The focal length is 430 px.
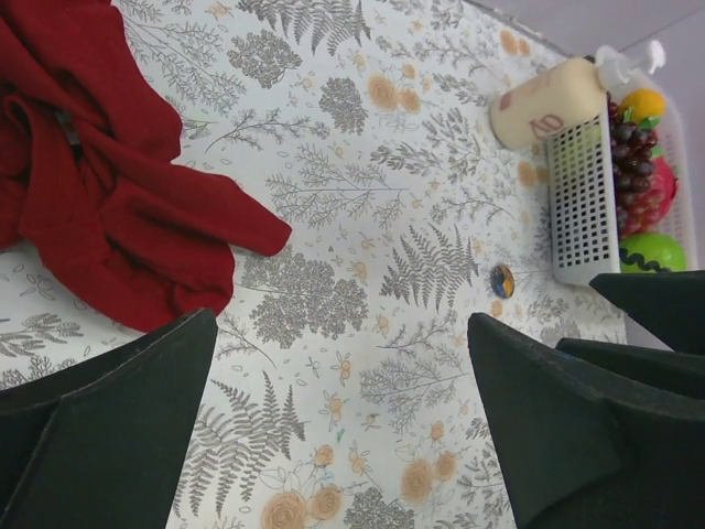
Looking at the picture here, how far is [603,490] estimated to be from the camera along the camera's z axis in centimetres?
7.3

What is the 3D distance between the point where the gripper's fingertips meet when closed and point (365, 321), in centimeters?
27.5

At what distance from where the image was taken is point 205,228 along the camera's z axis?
314 mm

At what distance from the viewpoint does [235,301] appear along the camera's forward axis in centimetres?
35.2

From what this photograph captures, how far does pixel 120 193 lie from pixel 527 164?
0.541m

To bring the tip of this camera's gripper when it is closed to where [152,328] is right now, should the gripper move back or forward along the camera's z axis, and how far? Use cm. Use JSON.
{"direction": "forward", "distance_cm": 14.6}

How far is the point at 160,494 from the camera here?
0.352 ft

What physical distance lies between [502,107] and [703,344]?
39.3cm

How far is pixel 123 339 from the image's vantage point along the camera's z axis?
0.995ft

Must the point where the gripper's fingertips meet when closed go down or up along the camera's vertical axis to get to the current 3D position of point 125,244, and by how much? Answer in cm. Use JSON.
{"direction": "up", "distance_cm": 3.4}

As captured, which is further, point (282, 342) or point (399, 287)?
point (399, 287)

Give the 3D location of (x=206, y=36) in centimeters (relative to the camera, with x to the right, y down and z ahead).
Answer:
(-11.8, -19.9, 36.8)

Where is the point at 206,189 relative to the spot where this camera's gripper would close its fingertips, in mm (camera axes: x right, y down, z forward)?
(-99, -76, 167)

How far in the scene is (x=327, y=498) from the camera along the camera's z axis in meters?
0.374

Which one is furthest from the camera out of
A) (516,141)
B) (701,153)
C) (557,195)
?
(701,153)

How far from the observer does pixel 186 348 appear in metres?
0.125

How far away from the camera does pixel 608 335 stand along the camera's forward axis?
684 millimetres

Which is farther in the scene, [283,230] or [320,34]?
[320,34]

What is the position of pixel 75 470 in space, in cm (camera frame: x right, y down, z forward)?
(-4.6, 3.5, 7.3)

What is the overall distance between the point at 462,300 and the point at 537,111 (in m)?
0.251

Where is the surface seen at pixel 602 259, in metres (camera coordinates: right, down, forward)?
(0.319, -0.011, 0.529)

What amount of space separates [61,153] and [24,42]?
0.198 ft

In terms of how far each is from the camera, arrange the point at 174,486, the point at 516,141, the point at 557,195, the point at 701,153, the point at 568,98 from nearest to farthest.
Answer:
the point at 174,486, the point at 568,98, the point at 516,141, the point at 557,195, the point at 701,153

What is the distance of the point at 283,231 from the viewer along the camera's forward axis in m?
0.372

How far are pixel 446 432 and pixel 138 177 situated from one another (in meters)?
0.385

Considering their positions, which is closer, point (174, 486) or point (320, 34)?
point (174, 486)

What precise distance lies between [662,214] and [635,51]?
33.1cm
